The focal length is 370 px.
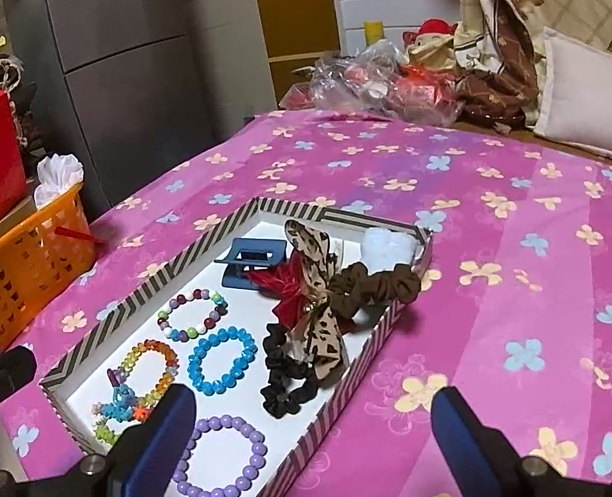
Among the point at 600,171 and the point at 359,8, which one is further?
the point at 359,8

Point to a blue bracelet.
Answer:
(222, 362)

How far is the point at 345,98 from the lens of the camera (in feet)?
2.818

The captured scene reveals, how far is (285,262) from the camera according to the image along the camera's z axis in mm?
365

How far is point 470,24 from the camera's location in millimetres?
851

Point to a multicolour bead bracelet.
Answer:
[194, 314]

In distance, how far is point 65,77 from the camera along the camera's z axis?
869 millimetres

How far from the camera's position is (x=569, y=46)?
71.6 cm

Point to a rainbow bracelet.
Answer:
(154, 368)

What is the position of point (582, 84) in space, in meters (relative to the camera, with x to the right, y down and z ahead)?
(0.711, -0.459, 0.681)

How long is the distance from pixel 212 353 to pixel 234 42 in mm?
1563

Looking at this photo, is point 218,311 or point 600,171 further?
point 600,171

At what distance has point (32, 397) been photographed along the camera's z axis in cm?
27.8

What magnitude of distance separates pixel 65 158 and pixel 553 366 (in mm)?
626

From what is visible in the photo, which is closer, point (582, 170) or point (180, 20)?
point (582, 170)

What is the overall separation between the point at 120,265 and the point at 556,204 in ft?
1.942

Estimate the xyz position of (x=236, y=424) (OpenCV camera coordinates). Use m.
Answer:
(-0.050, 0.123, 0.232)

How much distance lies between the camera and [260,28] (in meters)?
1.321

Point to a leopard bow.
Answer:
[318,302]

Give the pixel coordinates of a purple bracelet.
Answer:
[222, 461]

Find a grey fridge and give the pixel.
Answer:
(118, 39)

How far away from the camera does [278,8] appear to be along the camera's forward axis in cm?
121.6

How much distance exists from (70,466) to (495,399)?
0.341m
